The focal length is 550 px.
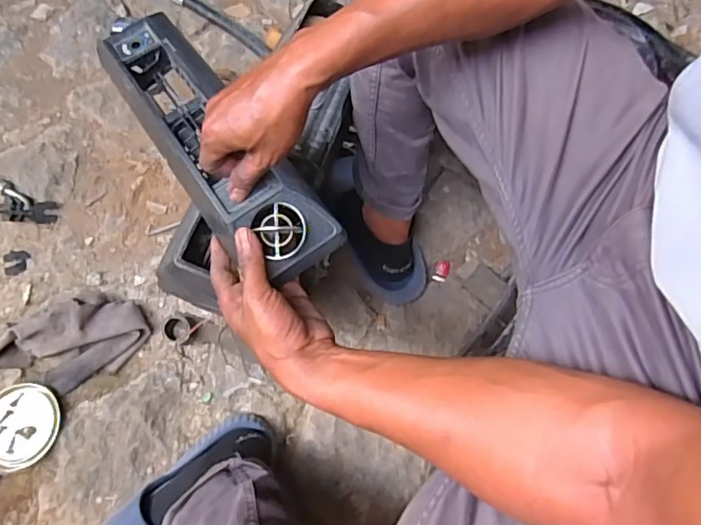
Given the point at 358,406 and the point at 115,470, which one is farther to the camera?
the point at 115,470

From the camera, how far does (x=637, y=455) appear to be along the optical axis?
12.56 inches

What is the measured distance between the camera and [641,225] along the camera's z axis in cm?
38.8

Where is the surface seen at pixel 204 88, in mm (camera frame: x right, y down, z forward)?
(-153, -183, 548)

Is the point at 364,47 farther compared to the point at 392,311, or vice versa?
the point at 392,311

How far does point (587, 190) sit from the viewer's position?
1.545ft

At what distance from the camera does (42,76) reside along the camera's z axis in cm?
93.2

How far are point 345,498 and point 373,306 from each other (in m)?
0.254

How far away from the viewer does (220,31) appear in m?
1.008

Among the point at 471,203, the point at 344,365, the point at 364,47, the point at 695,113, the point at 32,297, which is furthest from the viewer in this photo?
the point at 471,203

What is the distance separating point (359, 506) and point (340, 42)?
1.944 feet

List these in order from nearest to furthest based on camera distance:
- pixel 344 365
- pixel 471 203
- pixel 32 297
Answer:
pixel 344 365 → pixel 32 297 → pixel 471 203

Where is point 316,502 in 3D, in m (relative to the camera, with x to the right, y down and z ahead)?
(-0.048, 0.299, 0.752)

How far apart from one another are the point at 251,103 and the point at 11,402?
0.590 m

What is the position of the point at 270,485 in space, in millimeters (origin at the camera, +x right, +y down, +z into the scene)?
(-88, 229, 613)

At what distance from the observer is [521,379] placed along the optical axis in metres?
0.373

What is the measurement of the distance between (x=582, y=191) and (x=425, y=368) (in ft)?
0.655

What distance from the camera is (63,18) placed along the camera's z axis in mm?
977

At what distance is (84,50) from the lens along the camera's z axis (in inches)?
37.07

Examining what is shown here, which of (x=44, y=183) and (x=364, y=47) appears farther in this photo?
(x=44, y=183)

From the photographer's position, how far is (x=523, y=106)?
48.1cm

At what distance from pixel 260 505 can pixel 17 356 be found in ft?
1.431

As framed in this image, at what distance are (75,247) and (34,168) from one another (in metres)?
0.160
